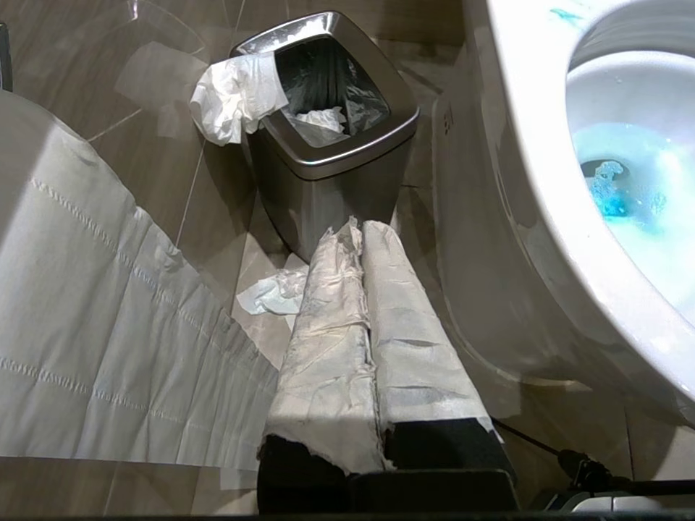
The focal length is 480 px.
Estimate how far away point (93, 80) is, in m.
0.317
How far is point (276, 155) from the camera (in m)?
0.558
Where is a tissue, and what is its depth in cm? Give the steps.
Position in the image: (239, 95)
Endpoints: (191, 114), (282, 86)
Span in pixels = sqrt((282 - 191)**2 + (114 - 86)**2) = 95 px
Physical span ~ 10.4 cm
Distance from the camera = focal length * physical span / span in pixels = 480 * 10.4 / 95 = 52.5 cm
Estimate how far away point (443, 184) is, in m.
0.785
